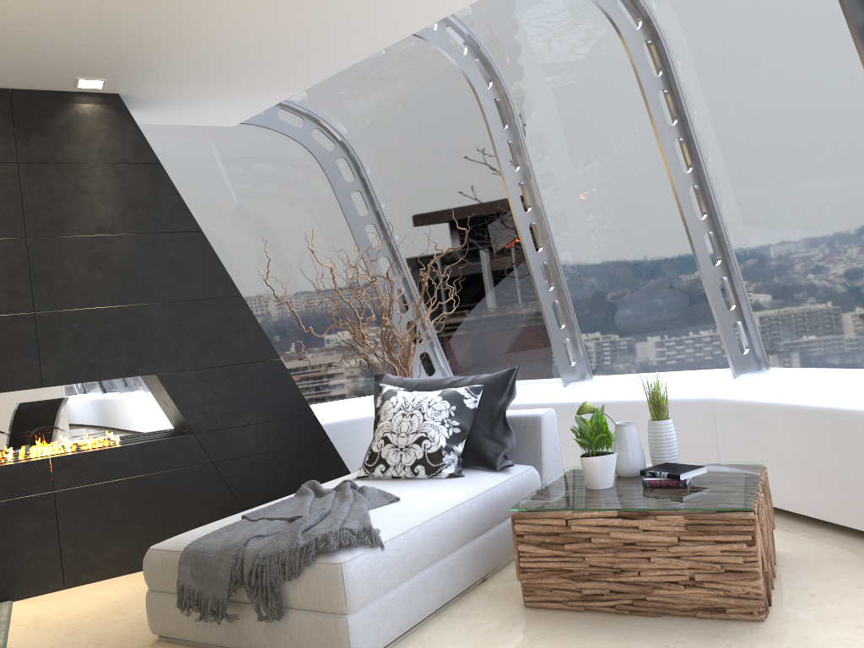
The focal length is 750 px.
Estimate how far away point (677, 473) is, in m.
3.283
